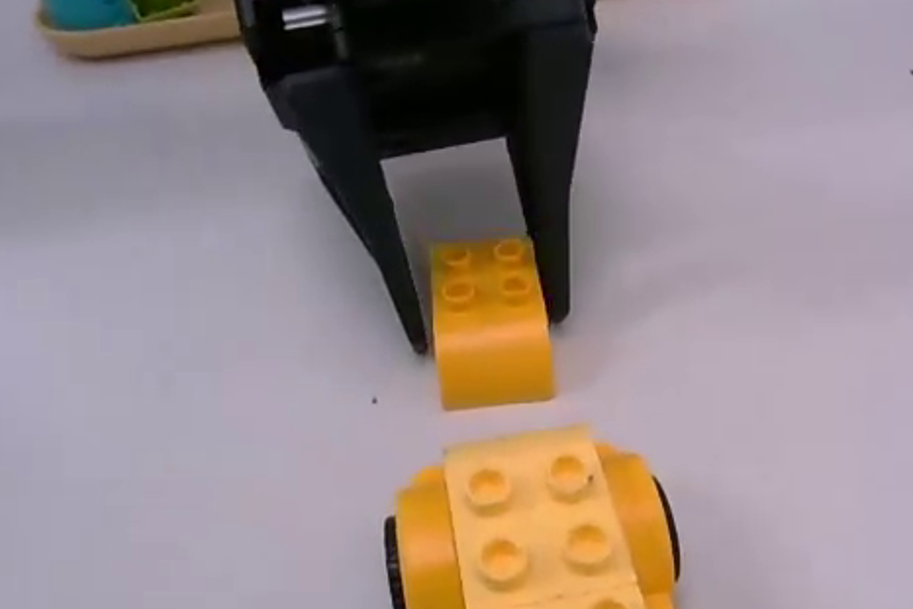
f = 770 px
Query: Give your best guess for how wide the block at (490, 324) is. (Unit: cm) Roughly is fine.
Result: 3
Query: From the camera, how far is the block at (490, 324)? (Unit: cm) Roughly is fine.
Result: 21
